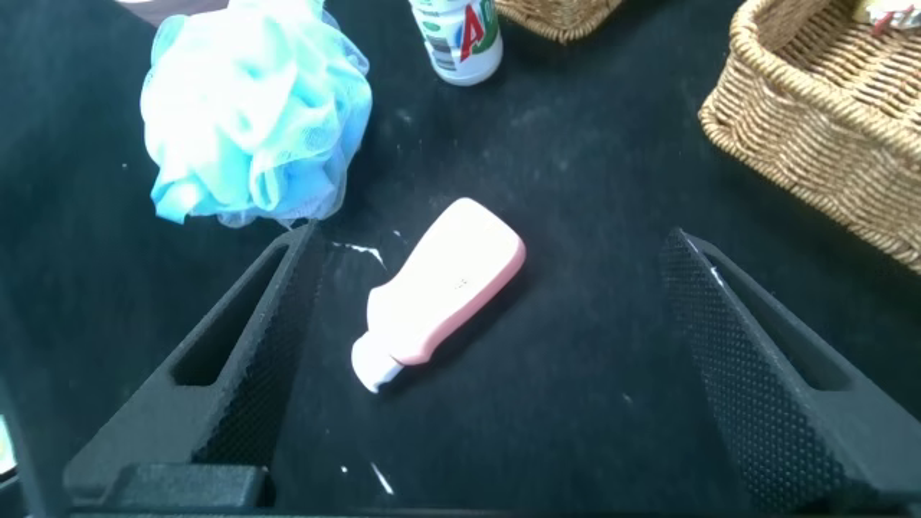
**The tube — how wide is it in reality? Tell me briefly.**
The tube: about 0.046 m.

**What does the tube measure lengthwise? Tell me briefly.**
Roughly 0.118 m at its longest.

**distance from camera to the tube? Tell me briefly.**
I'd estimate 0.254 m.

